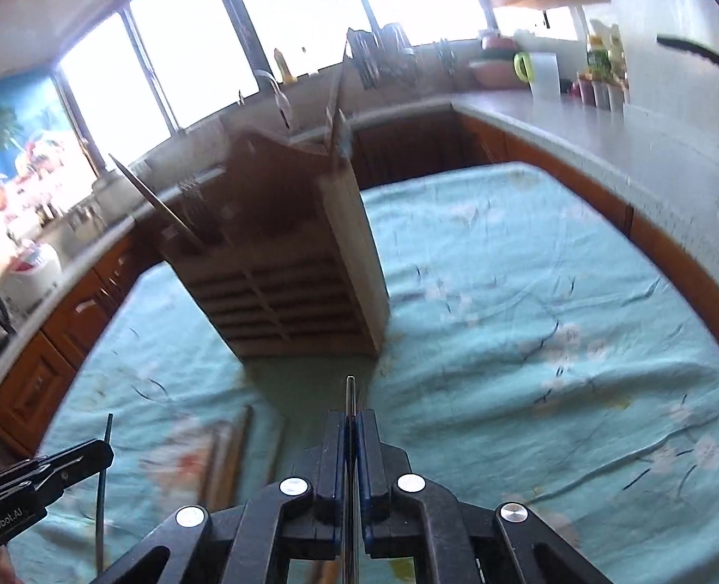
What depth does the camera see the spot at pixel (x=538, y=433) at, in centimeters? About 16.6 cm
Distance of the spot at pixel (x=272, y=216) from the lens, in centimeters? About 22.0 cm
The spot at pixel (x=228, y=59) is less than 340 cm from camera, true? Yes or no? Yes
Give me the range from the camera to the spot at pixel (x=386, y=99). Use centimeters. About 135.3 cm
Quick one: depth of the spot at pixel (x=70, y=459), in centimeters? About 11.8 cm
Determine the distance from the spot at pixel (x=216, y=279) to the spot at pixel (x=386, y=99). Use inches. About 56.5 in
